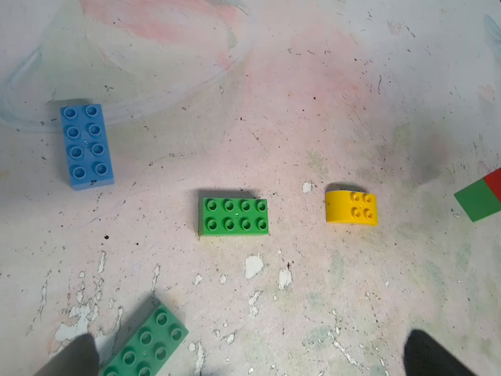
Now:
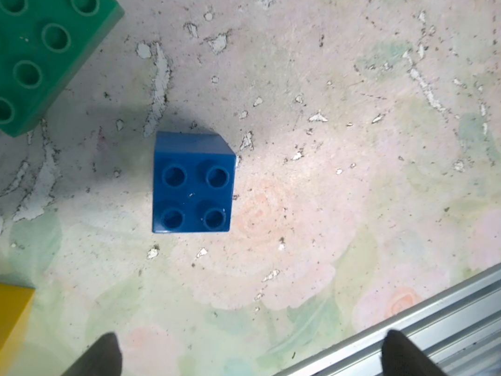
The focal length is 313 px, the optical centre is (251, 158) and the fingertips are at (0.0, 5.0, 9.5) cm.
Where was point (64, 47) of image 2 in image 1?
[164, 358]
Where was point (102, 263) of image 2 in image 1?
out of view
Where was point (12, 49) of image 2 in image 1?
[139, 361]
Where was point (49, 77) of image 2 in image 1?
[153, 374]
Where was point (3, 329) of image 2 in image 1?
out of view
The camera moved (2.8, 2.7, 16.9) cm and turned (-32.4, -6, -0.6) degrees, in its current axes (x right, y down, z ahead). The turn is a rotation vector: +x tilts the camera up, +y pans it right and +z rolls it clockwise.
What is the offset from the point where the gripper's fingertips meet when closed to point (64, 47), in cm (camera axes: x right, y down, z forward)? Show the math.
Same point in image 1: (164, 358)
Lens distortion: small
Corrected for the turn = (164, 358) rotated by (32.4, 6, 0.6) degrees = (209, 157)
Shift in x = 209 − 64 = 145 px
Pixels from centre = 209 − 251 = -42 px
Depth = (focal length × move right − pixels from centre × move ahead) ÷ shift = (313 × 2.8 − (-42) × 16.9) ÷ 145 = (876.4 − (-709.8)) ÷ 145 = 1586.2 ÷ 145 = 10.9 cm
Right of the camera ≈ -6.4 cm
Down from the camera ≈ -3.7 cm
From the fingertips = (right, down, depth) − fingertips = (-6.4, -3.7, 10.9) − (0.0, 5.0, 9.5) = (-6.4, -8.7, 1.4) cm
Between the fingers? no
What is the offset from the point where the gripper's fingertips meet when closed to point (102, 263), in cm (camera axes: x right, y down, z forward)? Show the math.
Same point in image 1: out of view, so can't triangulate
Depth by eye ≈ 15.9 cm
Right of the camera ≈ -7.5 cm
Down from the camera ≈ 4.9 cm
From the fingertips = (right, down, depth) − fingertips = (-7.5, 4.9, 15.9) − (0.0, 5.0, 9.5) = (-7.5, -0.1, 6.4) cm
Between the fingers? no
